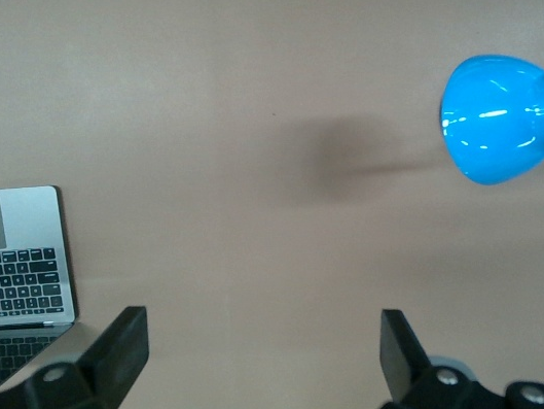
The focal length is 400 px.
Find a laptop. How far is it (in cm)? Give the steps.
Location: (17, 286)
Edge pixels: (19, 189), (19, 369)
Apparent size = 369 − 189 = 180 px
Actual size ≈ 24.5 cm
Depth = focal length × actual size / apparent size = 400 × 24.5 / 180 = 54.4 cm
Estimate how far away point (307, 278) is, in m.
0.598
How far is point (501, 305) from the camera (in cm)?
60.1
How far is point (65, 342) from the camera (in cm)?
61.1
